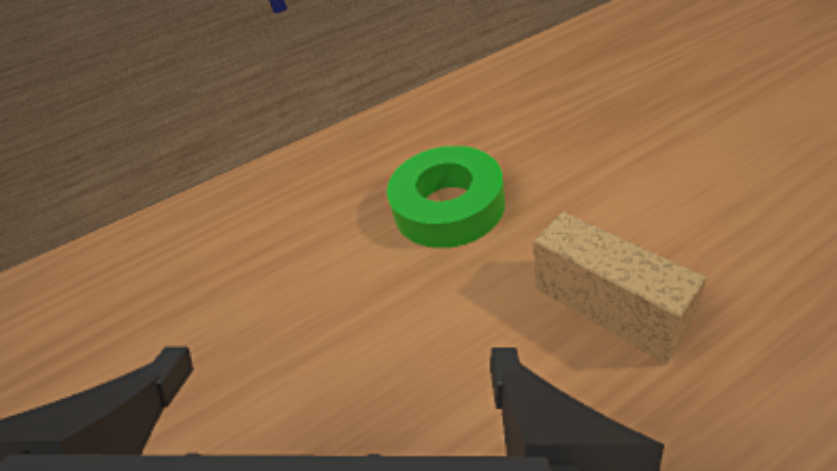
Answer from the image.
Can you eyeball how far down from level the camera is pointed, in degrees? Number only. 45
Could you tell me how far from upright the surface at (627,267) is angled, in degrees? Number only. 90
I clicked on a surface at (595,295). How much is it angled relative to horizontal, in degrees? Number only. 90
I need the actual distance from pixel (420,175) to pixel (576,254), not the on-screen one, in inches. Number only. 4
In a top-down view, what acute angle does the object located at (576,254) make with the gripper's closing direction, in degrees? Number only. 44
